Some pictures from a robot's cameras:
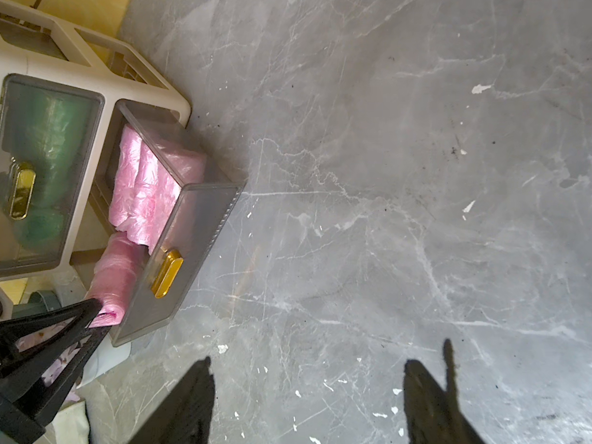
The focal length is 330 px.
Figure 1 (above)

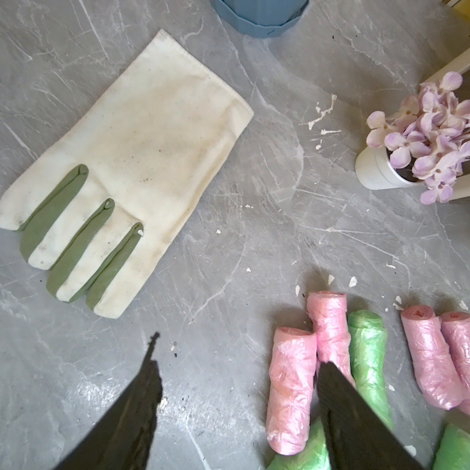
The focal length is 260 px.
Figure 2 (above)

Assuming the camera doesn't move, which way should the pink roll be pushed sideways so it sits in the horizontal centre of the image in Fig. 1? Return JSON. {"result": "right"}
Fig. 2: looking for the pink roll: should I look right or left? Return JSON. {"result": "right"}
